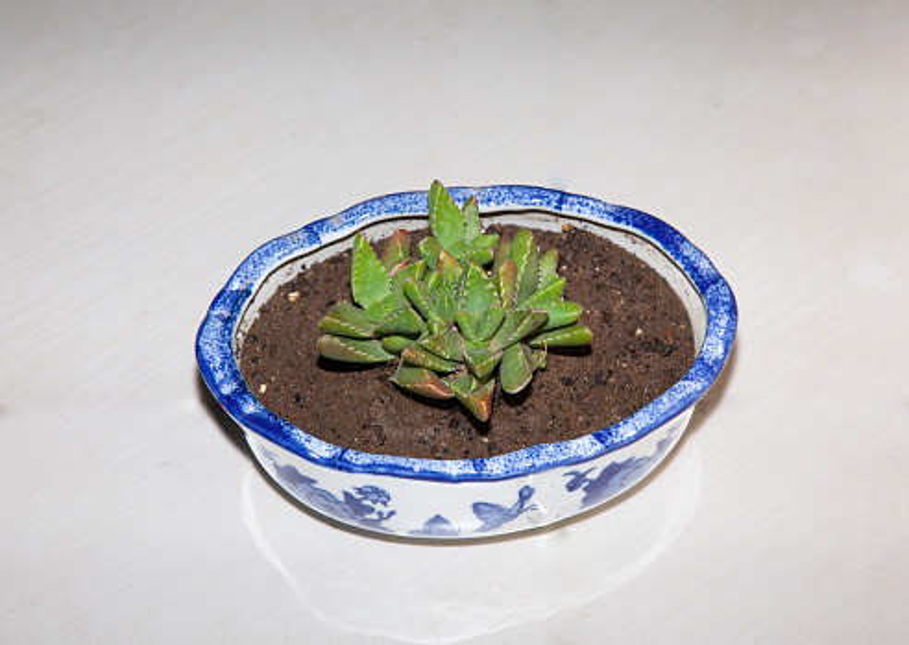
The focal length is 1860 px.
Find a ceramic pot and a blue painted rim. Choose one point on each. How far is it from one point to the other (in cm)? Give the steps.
Ceramic pot: at (473, 477), depth ≈ 68.4 cm
Blue painted rim: at (492, 466), depth ≈ 68.5 cm
Difference in the image plane ≈ 0.8 cm
Depth difference = 68.5 − 68.4 = 0.1 cm
Straight-line distance = √(difference in the image plane² + depth difference²) = √(0.8² + 0.1²) = 0.8 cm
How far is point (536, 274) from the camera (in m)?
0.73
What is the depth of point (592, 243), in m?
0.78
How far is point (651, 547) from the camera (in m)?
0.76
